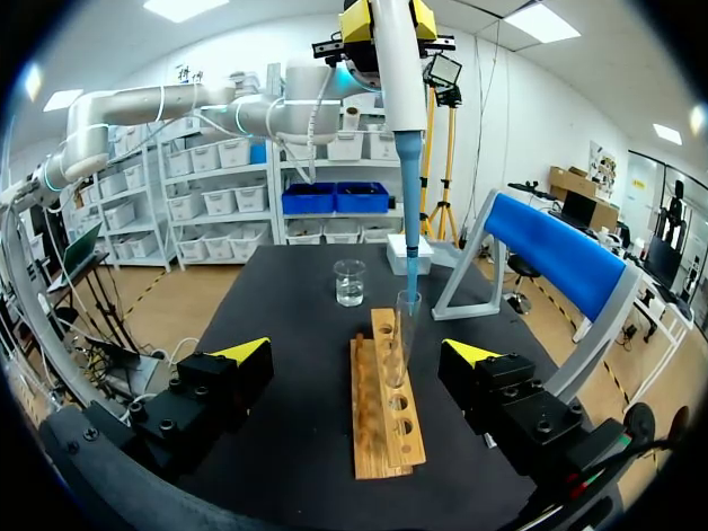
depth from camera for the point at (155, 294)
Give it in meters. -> ~1.67 m
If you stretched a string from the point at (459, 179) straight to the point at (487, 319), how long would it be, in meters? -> ~2.27 m
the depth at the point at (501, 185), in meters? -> ~2.34 m
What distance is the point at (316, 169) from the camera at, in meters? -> ~2.22 m
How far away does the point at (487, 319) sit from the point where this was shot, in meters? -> ~0.45 m
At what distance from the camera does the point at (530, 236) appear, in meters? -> ~0.25 m
